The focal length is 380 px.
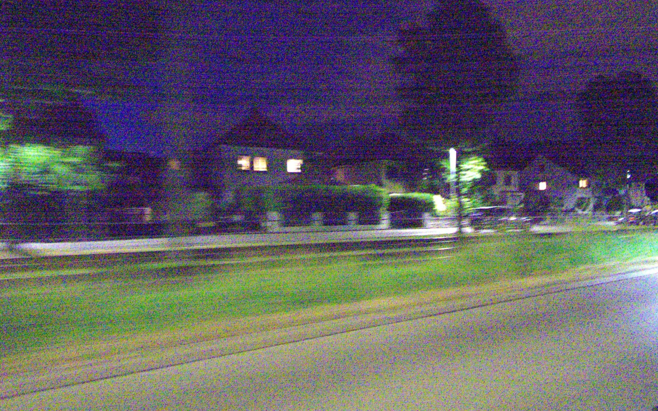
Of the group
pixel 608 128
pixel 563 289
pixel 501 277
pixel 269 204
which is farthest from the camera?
pixel 608 128

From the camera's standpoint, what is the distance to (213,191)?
30679mm

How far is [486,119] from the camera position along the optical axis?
20.6 metres

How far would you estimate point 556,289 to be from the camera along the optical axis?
21.9 ft

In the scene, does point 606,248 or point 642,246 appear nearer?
point 606,248

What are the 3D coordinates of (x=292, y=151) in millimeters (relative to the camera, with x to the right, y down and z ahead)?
(-3377, -4768, 34372)

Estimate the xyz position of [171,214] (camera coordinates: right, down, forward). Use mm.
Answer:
(-3705, 202, 8833)

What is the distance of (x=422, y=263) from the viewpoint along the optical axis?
7.20 meters

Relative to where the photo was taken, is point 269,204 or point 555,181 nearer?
point 269,204

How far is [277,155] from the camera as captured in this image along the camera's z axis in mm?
33665

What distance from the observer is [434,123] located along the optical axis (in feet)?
67.5

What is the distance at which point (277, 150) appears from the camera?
3366 cm

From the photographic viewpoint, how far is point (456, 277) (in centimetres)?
680

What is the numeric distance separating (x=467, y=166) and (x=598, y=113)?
1126 centimetres

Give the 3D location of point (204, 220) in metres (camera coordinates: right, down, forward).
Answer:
(-7.22, 0.82, 21.74)

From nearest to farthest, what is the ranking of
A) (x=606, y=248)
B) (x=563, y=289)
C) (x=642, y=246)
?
1. (x=563, y=289)
2. (x=606, y=248)
3. (x=642, y=246)

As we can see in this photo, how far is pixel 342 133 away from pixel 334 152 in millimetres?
2643

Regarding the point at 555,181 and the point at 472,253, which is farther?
the point at 555,181

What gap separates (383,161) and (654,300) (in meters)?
34.5

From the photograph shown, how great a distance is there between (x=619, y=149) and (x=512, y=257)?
29.9 metres

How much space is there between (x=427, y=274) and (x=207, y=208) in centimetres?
1789

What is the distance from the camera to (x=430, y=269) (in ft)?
21.8

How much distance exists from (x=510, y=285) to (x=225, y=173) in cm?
2761
